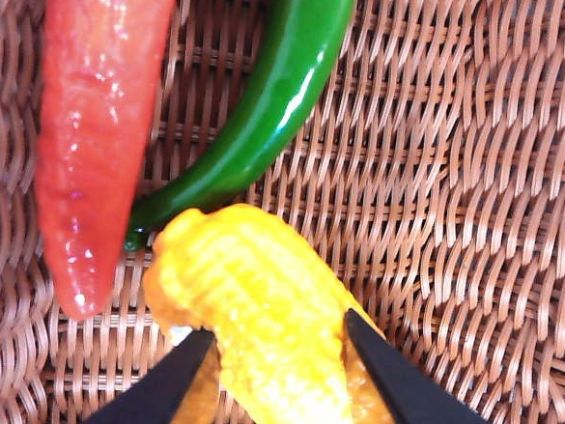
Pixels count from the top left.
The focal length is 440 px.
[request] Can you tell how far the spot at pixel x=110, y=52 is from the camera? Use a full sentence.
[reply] The camera is separated from the spot at pixel x=110, y=52 by 0.111 m.
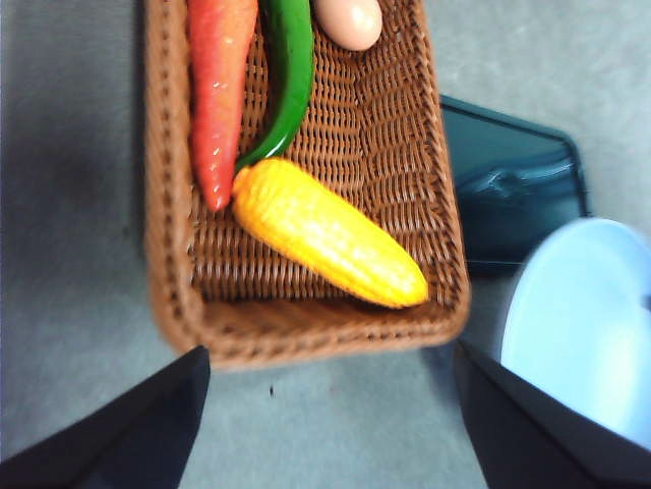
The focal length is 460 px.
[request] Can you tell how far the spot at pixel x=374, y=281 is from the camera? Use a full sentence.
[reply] The camera is separated from the spot at pixel x=374, y=281 by 0.275 m.
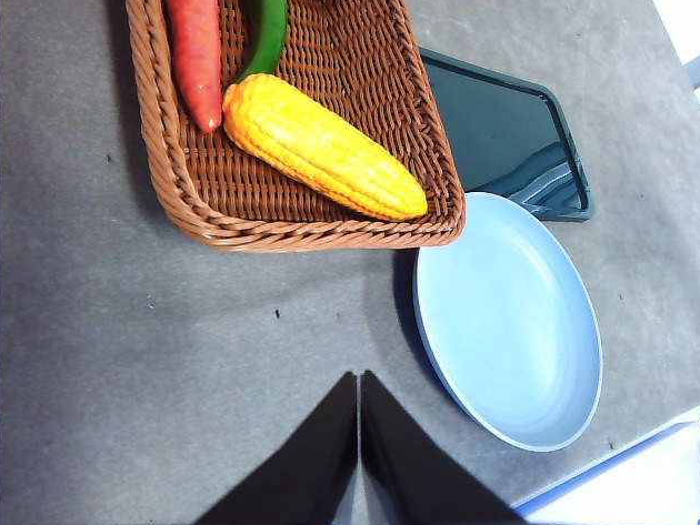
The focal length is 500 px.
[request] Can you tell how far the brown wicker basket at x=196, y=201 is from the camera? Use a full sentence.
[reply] The camera is separated from the brown wicker basket at x=196, y=201 by 0.234 m.
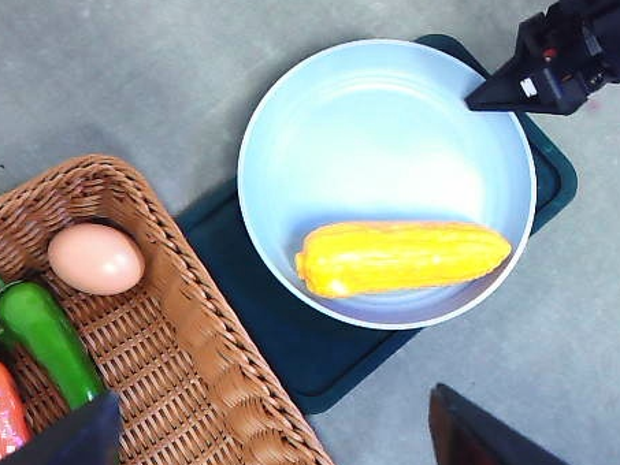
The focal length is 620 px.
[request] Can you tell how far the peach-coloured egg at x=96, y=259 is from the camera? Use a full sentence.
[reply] The camera is separated from the peach-coloured egg at x=96, y=259 by 0.372 m.
